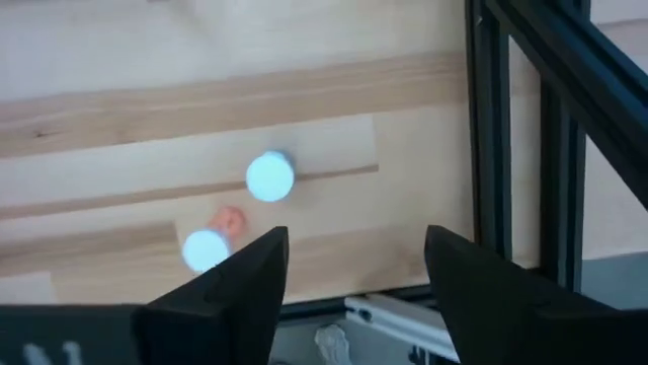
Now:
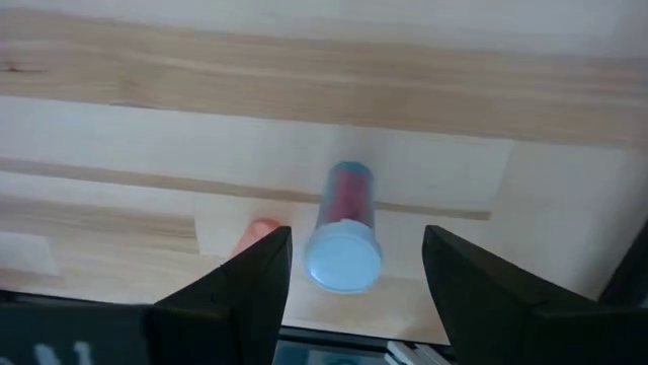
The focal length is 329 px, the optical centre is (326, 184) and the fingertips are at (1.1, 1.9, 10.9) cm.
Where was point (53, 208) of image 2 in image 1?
[58, 240]
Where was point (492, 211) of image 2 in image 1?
[378, 163]
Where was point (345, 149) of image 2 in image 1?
[268, 142]
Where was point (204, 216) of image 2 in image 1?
[180, 217]
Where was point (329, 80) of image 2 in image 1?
[249, 100]
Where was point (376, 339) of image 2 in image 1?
[334, 300]
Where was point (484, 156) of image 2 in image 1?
[358, 128]
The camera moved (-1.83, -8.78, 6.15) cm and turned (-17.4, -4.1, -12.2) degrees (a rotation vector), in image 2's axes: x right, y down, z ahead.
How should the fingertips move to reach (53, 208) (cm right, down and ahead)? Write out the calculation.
Same point in image 1: (58, 240)
Lens distortion: small
With the camera's turn undone = (58, 240) rotated by (17.4, 4.1, 12.2) degrees = (95, 86)
Disparity in y = 86 - 208 = -122 px
Pixels from centre = 86 - 184 = -98 px
Depth = (focal length · move down - pixels from centre · move ahead) / disparity = (329 · (-8.78) - (-98) · 6.15) / (-122) = (-2888.62 - (-602.7)) / (-122) = -2285.92 / (-122) = 18.7 cm
Right of the camera ≈ -15.7 cm
Down from the camera ≈ 1.4 cm
Offset = (right, down, depth) - fingertips = (-15.7, 1.4, 18.7) - (1.1, 1.9, 10.9) = (-16.8, -0.5, 7.8) cm
Between the fingers? no
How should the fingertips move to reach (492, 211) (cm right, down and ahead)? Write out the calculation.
Same point in image 1: (378, 163)
Lens distortion: small
With the camera's turn undone = (378, 163) rotated by (17.4, 4.1, 12.2) degrees = (421, 73)
Disparity in y = 73 - 211 = -138 px
Pixels from centre = 73 - 184 = -111 px
Depth = (focal length · move down - pixels from centre · move ahead) / disparity = (329 · (-8.78) - (-111) · 6.15) / (-138) = (-2888.62 - (-682.65)) / (-138) = -2205.97 / (-138) = 16.0 cm
Right of the camera = (x - centre x) · depth / focal length = (492 - 326) · 16.0 / 329 = 8.1 cm
Down from the camera = (y - centre y) · depth / focal length = (211 - 184) · 16.0 / 329 = 1.3 cm
Offset = (right, down, depth) - fingertips = (8.1, 1.3, 16.0) - (1.1, 1.9, 10.9) = (7.0, -0.6, 5.1) cm
Between the fingers? no
